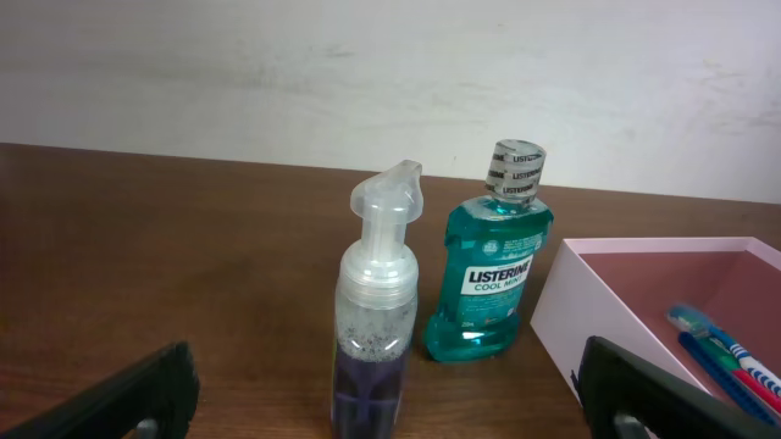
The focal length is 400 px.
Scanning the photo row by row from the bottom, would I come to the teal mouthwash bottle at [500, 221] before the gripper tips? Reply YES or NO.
NO.
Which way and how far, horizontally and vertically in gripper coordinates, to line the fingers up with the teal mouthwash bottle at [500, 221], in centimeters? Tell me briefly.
It's 6.8 cm to the right and 3.7 cm down.
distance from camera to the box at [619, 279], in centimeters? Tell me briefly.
33.0 cm.
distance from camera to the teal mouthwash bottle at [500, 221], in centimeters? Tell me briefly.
24.6 cm.
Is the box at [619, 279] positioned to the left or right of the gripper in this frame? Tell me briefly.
It's right for the box at [619, 279].
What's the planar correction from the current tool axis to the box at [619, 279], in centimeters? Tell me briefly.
Move 19.0 cm to the right and 11.8 cm down.
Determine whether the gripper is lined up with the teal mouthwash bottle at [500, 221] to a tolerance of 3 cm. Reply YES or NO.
NO
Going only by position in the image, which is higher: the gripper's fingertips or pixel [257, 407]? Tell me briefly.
In the image, the gripper's fingertips appear higher than pixel [257, 407].
